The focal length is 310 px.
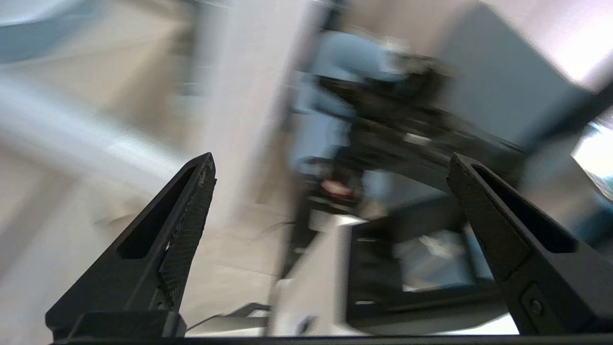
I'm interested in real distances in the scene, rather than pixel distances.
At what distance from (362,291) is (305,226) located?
38.1 centimetres

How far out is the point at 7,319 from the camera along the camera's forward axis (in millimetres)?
536

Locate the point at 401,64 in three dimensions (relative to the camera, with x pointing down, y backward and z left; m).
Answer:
(-0.189, -0.533, -0.159)

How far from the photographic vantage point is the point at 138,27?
651 mm

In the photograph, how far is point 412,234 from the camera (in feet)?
1.012

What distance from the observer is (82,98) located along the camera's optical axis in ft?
1.562

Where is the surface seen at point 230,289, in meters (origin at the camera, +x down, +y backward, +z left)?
(0.489, -1.322, 0.334)

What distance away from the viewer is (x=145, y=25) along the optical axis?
666mm

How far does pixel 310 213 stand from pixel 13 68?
547 mm

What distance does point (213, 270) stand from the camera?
1344mm

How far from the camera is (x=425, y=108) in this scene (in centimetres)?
56.9

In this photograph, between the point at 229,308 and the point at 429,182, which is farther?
the point at 229,308

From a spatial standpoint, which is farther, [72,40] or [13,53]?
[72,40]

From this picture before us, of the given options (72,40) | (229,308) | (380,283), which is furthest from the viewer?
(229,308)

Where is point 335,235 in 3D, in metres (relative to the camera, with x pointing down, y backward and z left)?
(0.063, -0.325, -0.029)

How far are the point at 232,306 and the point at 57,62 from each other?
1073 millimetres

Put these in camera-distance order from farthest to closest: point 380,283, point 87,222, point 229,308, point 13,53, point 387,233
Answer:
point 229,308
point 87,222
point 13,53
point 387,233
point 380,283

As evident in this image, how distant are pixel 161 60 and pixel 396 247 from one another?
65.0 centimetres

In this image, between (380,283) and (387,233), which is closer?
(380,283)

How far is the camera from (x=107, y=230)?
31.22 inches

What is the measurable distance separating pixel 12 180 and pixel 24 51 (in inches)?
9.24

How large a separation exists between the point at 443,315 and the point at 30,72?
63.7cm

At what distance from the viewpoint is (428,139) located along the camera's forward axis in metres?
0.601
